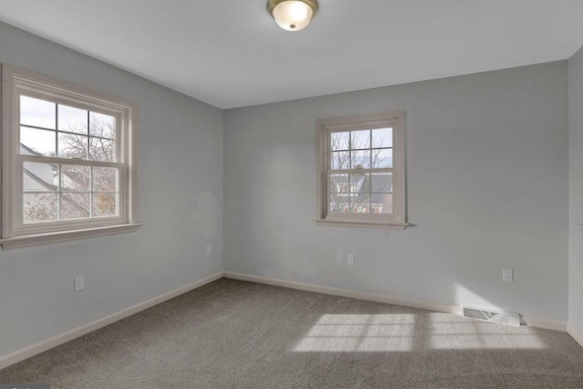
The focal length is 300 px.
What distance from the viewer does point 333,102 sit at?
12.3ft

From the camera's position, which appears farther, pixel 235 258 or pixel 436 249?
pixel 235 258

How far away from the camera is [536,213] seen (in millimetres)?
2804

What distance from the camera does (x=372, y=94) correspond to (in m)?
3.53

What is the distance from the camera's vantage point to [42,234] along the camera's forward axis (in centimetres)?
245

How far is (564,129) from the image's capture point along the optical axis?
8.89ft

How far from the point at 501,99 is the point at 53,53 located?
4010mm

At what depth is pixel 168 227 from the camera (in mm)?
3623

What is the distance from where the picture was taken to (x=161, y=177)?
139 inches

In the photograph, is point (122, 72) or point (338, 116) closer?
point (122, 72)

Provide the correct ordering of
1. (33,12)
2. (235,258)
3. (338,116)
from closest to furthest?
(33,12) → (338,116) → (235,258)

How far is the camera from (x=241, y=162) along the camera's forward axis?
438 cm

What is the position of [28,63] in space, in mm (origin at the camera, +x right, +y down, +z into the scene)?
(-2013, -1003, 2379)

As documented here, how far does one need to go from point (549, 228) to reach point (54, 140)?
175 inches

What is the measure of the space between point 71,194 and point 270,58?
7.05 feet

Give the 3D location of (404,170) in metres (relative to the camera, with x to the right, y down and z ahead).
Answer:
(1.26, -0.27, 3.36)

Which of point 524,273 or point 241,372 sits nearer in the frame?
point 241,372

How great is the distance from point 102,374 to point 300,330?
1.55 m

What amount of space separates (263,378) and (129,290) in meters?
1.84

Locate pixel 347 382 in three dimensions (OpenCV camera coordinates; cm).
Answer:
(38, 127, 204)

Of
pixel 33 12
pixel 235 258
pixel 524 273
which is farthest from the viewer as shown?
pixel 235 258

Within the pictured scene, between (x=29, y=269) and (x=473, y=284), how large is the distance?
12.9ft

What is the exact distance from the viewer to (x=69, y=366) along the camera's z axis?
2.24 m
